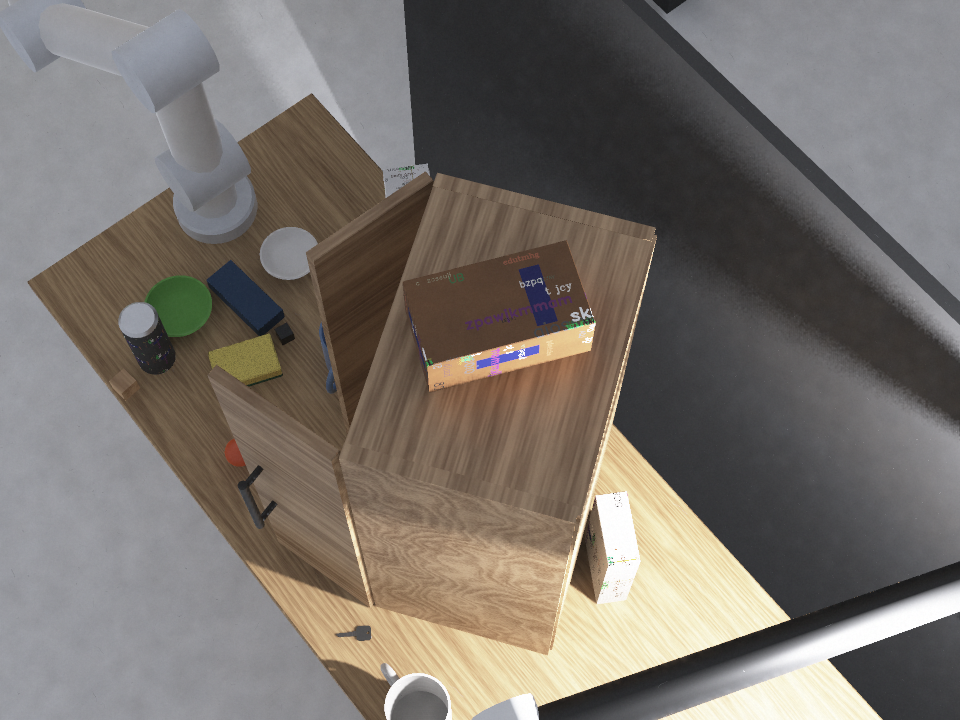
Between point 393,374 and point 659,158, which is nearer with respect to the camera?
point 393,374

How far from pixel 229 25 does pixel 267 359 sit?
1.481 m

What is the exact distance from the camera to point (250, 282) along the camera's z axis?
6.914ft

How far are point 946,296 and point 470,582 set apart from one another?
0.613 meters

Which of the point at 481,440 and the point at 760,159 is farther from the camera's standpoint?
the point at 760,159

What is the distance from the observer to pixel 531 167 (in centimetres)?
225.4

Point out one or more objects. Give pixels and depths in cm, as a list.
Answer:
- can (147, 338): 196.8 cm
- bowl (287, 253): 215.1 cm

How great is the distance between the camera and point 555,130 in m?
2.095

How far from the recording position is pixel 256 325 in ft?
6.826

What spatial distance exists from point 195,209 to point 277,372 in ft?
0.834

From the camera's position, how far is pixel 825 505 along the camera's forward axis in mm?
2125

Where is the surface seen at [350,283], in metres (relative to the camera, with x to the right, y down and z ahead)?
(-0.140, -0.083, 1.599)

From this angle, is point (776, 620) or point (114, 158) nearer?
point (776, 620)

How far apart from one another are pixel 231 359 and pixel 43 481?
99.3 centimetres

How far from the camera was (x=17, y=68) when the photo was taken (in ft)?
10.707

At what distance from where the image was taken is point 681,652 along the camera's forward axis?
1.925m

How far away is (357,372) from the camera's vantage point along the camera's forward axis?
5.927ft

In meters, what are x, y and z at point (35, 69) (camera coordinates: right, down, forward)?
(-0.598, -0.391, 1.990)
